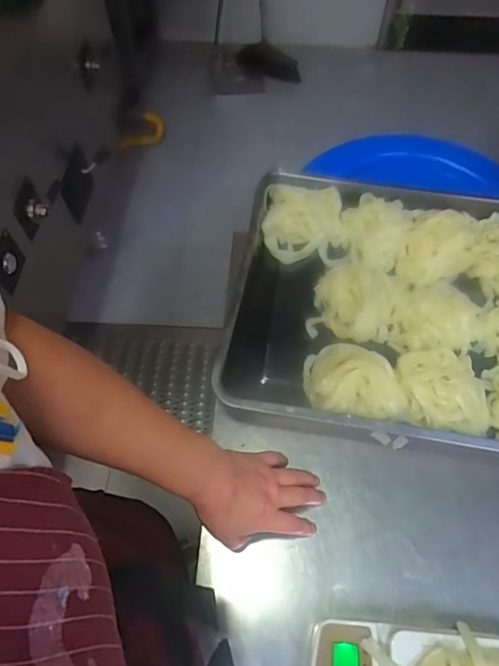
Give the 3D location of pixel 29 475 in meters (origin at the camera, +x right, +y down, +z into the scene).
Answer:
(-0.094, 0.061, 0.205)

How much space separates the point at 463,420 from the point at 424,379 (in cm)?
6.6

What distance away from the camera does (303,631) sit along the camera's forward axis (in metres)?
0.483

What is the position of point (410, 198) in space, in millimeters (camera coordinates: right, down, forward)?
(234, -196, 698)

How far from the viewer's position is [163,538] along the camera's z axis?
59.3 centimetres

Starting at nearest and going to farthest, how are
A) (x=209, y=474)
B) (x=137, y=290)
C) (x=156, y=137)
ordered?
1. (x=209, y=474)
2. (x=137, y=290)
3. (x=156, y=137)

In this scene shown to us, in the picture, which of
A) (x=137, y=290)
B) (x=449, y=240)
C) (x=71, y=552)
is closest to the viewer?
(x=71, y=552)

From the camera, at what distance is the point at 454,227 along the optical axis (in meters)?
0.669

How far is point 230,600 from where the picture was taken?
0.505 metres

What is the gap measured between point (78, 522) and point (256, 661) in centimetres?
34.9

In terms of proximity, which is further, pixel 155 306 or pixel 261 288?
pixel 155 306

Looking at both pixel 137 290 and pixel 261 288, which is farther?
pixel 137 290

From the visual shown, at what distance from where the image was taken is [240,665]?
47.3 cm

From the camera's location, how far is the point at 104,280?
1.452 meters

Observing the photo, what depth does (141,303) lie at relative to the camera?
148.0 centimetres

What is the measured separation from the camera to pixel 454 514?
53.5cm

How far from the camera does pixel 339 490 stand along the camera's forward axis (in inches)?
21.66

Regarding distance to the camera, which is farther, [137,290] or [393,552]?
[137,290]

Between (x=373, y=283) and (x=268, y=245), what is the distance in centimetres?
16.6

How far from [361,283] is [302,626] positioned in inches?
15.93

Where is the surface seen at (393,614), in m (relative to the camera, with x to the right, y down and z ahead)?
(0.146, 0.283, 0.482)

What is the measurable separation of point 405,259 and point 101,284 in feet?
3.366

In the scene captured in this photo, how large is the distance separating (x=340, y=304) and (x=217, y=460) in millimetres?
289
